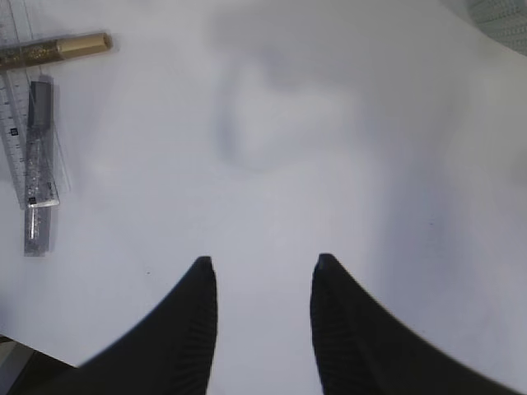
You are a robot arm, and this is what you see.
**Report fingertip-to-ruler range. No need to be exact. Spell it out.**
two hundred fifty-six millimetres

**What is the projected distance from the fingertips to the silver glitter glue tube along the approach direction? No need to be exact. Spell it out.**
one hundred eighty-two millimetres

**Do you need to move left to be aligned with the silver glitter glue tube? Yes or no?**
yes

